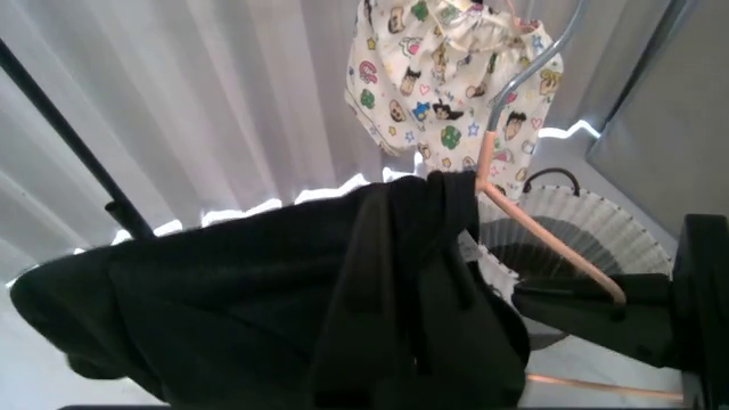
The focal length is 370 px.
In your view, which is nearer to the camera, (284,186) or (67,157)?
(67,157)

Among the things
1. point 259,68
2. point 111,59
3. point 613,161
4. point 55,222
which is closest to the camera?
point 111,59

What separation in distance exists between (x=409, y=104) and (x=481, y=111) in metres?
0.148

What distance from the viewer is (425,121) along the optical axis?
0.786m

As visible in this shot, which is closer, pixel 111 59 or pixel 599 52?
pixel 111 59

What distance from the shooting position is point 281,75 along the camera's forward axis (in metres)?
1.218

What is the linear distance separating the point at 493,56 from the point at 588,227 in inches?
27.66

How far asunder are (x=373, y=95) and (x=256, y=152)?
0.717m

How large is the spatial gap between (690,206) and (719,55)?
515 millimetres

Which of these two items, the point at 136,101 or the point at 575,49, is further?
the point at 575,49

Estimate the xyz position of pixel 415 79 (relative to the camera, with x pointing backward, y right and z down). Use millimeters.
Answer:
(-722, 104, -252)

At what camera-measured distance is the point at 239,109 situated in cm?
126.3

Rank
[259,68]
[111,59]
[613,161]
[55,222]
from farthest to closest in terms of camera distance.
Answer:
1. [613,161]
2. [55,222]
3. [259,68]
4. [111,59]

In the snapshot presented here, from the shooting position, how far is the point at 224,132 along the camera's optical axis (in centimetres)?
131.0

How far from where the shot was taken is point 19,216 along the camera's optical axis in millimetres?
1289

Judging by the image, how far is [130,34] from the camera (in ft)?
3.227

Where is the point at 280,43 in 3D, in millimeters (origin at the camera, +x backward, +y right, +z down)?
(-1139, -253, -510)

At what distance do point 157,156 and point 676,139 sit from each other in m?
1.893

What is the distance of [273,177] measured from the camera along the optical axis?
5.033ft

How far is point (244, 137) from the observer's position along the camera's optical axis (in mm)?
1351

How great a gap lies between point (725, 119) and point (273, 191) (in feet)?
5.387

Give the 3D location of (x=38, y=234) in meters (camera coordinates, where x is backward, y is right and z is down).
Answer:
(-1.370, -1.219, 0.098)

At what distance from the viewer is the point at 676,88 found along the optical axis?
1.331 m
